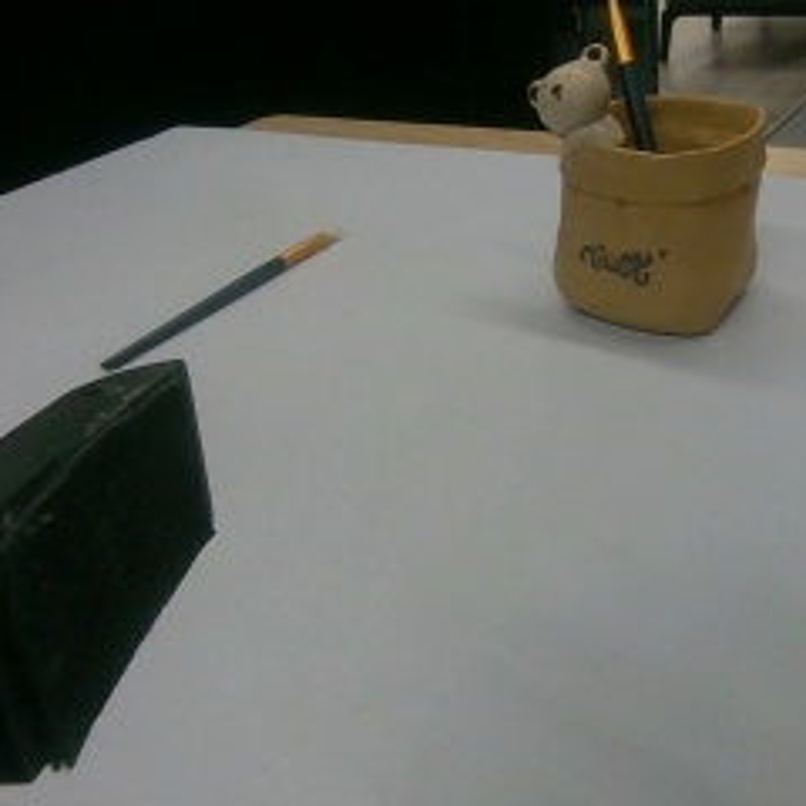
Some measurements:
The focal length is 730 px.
camera range to the tan pot (millimetres): 283
the pen at (317,243) observed depth (millimetres): 417
the tan pot_width (millimetres): 74
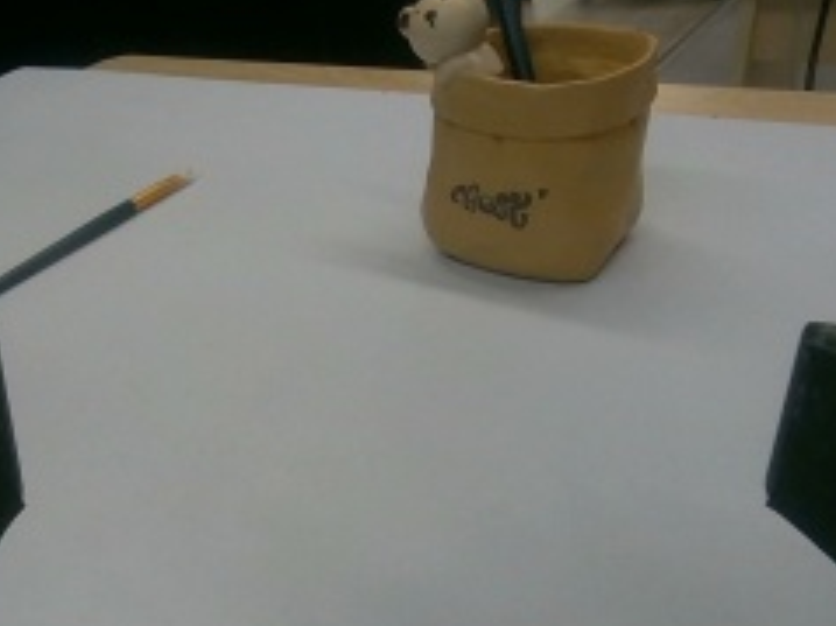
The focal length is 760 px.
camera range to the pen at (173,183) (millimetres): 416
the tan pot observed depth (millimetres): 270
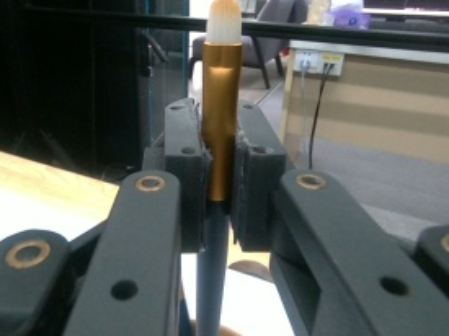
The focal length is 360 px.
camera range to the gold ferrule (millimetres): 95
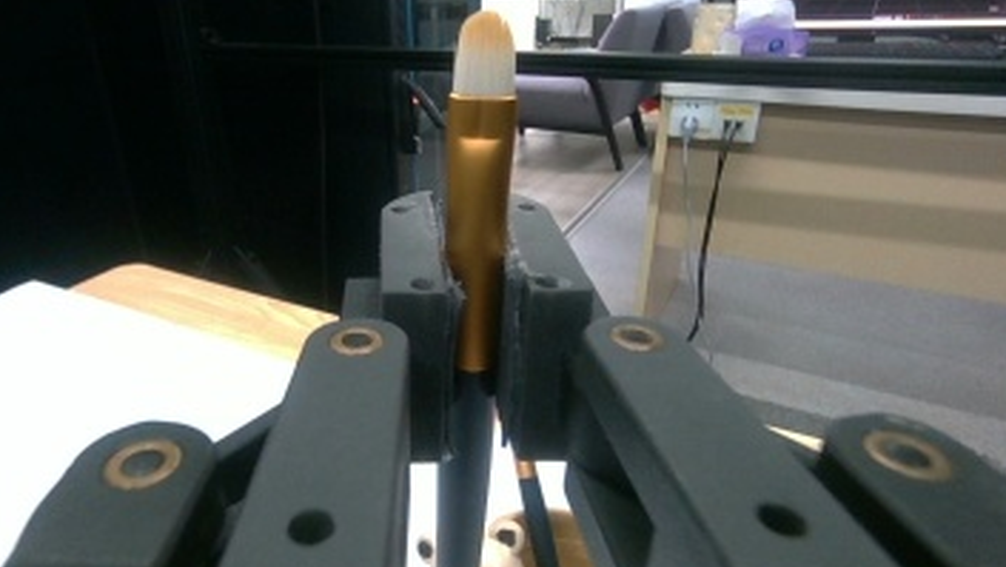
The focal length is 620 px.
camera range to the gold ferrule at (480,118) (millimetres): 95
